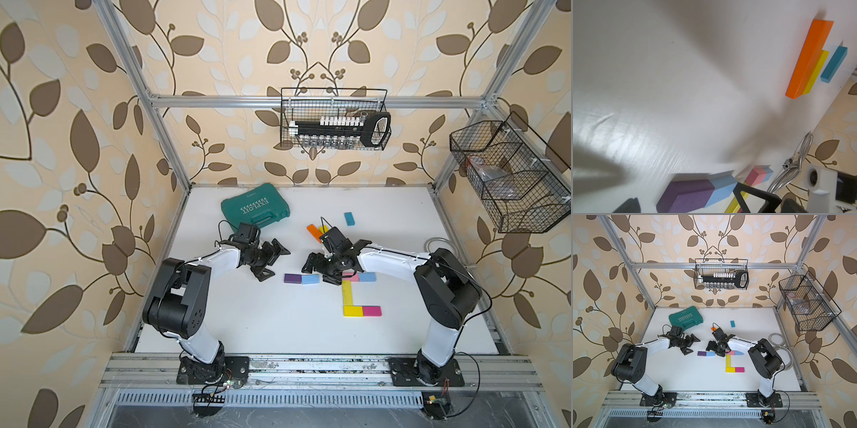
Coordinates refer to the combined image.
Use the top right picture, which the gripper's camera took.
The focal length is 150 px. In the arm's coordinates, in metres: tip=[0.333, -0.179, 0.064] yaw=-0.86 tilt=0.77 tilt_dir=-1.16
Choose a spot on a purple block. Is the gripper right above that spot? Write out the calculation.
Purple block: at (684, 199)
Going straight down, the gripper lands at: (672, 161)
Offset right in the image ≈ -0.002 m
Offset up in the image ≈ -0.038 m
Image right, in the arm's axes = (cos(yaw), sin(yaw)) = (cos(-0.86), sin(-0.86)) = (0.652, -0.758)
Image up, in the arm's axes = (-sin(yaw), cos(yaw)) = (0.758, 0.652)
Move = offset right · image right + offset up · image up = -0.002 · (0.652, -0.758) + (-0.038) · (0.758, 0.652) = (-0.030, -0.023) m
New position = tip + move = (0.333, -0.179) + (-0.030, -0.023) = (0.303, -0.202) m
Length of the move = √((-0.030)² + (-0.023)²) = 0.038 m
Lined up (within 0.02 m)? 0.038 ≥ 0.02, so no
